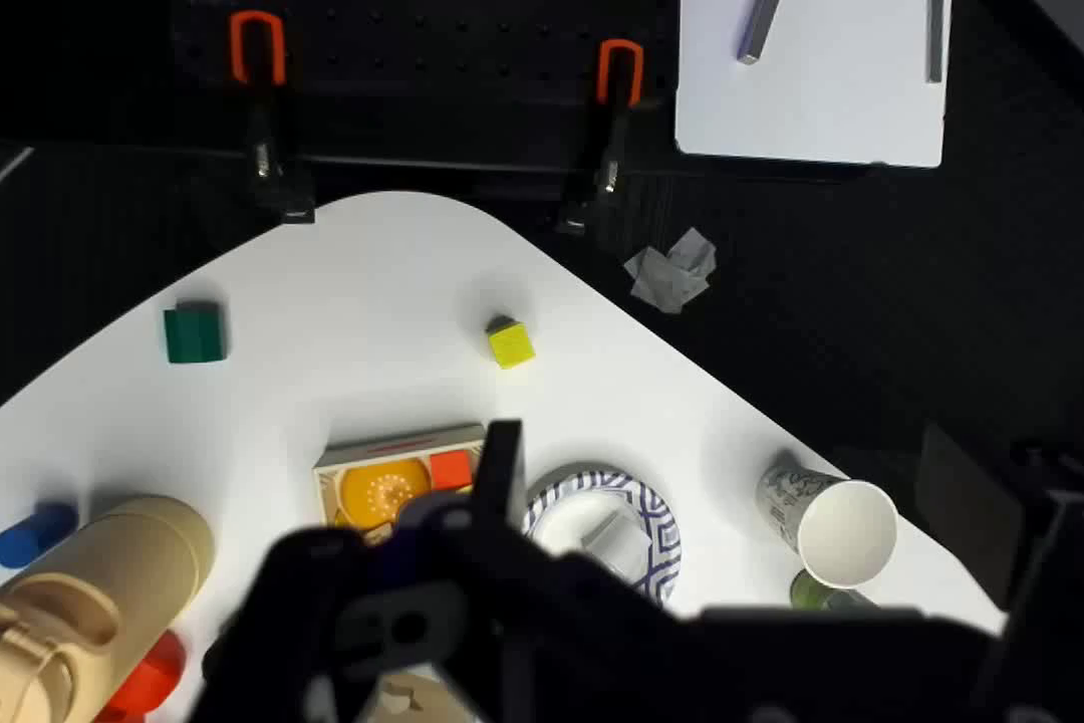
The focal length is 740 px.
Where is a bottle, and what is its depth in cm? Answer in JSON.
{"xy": [42, 646], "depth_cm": 37.3}
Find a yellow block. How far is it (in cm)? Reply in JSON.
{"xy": [511, 344], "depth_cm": 60.6}
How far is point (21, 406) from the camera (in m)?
0.56
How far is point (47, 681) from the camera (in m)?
0.37
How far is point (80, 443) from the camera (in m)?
0.57
